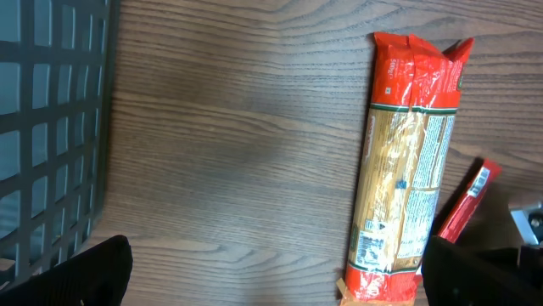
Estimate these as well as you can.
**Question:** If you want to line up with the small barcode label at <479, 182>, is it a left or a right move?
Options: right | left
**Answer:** right

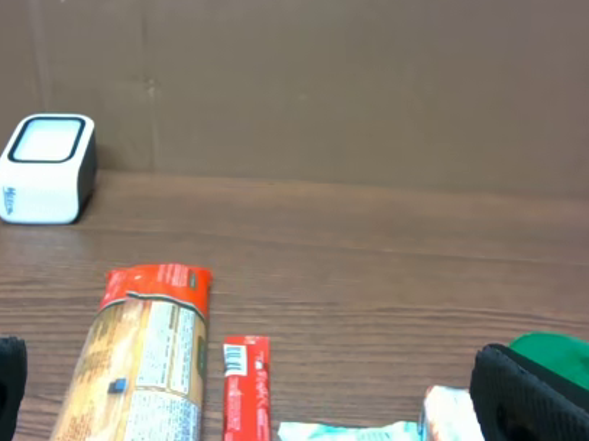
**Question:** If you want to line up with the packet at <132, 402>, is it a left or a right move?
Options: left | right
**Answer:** left

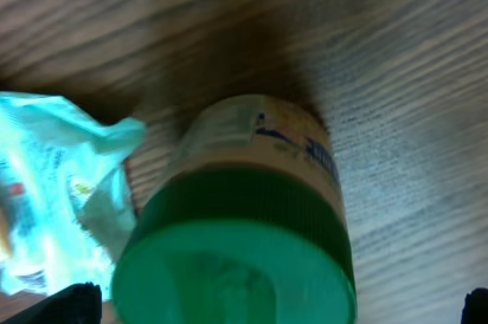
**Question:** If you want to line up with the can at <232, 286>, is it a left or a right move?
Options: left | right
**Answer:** left

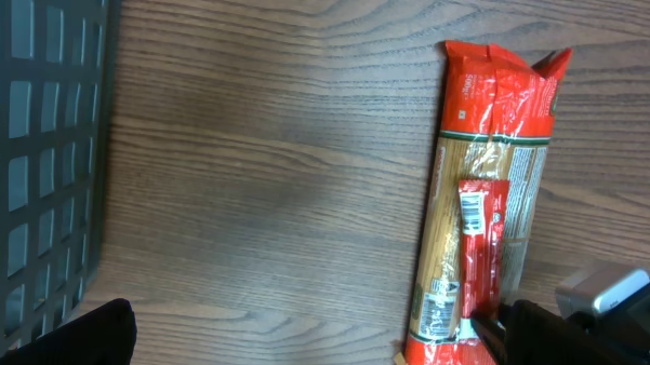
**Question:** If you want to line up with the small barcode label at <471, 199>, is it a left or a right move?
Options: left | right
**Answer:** right

